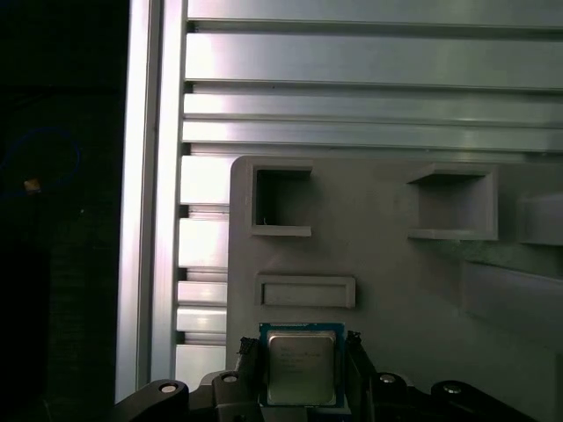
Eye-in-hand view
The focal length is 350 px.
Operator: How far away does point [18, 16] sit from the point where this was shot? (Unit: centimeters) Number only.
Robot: 108.5
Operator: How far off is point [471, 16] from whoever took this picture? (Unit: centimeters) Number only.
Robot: 22.1
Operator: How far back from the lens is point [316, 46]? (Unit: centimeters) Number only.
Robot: 22.2
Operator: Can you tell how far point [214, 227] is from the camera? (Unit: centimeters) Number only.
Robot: 22.0
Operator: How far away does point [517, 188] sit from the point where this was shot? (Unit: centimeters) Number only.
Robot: 21.2
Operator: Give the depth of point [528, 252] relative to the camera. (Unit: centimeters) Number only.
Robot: 21.1
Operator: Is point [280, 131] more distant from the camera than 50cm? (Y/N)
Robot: N
